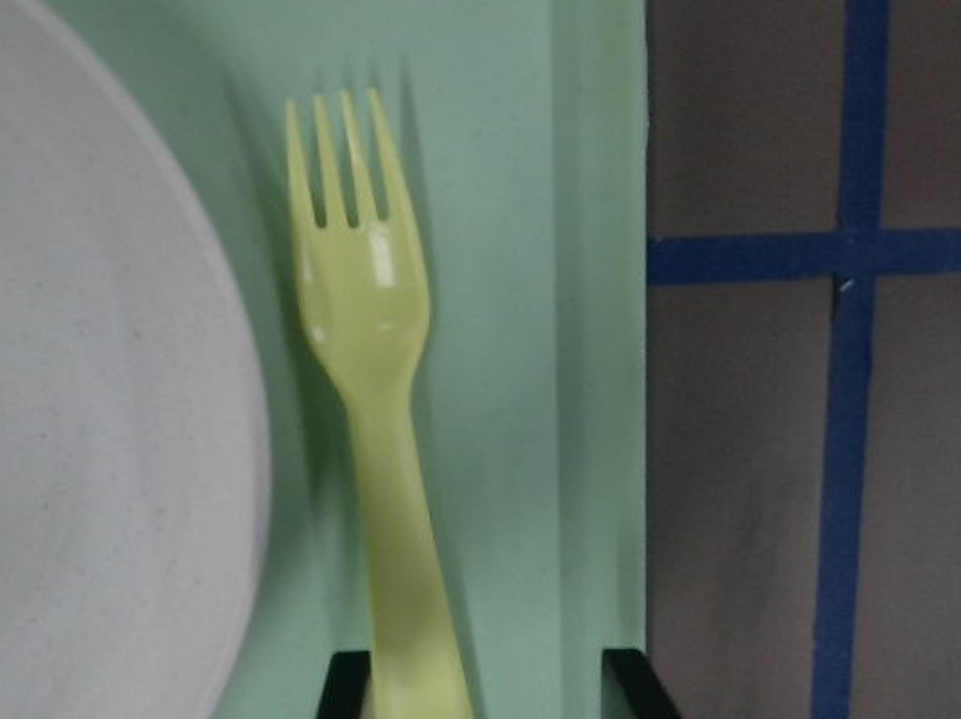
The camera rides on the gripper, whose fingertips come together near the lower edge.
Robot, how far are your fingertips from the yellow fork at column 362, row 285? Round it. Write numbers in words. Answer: eight centimetres
